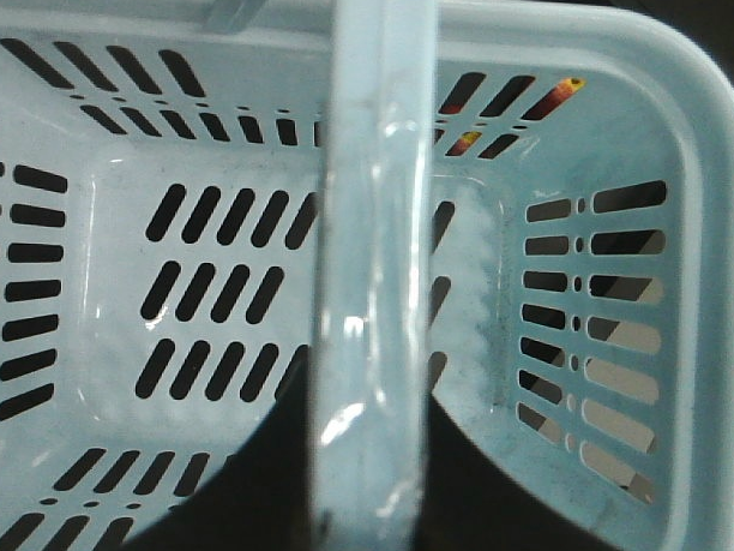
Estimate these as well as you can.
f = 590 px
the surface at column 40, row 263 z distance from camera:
11 in
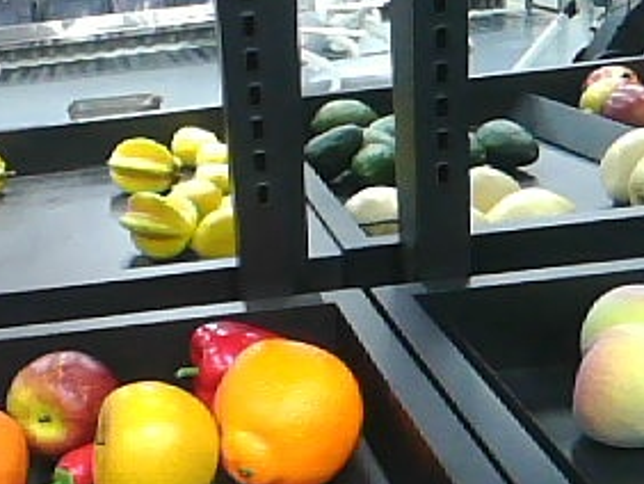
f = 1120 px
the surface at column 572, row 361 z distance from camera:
35 in
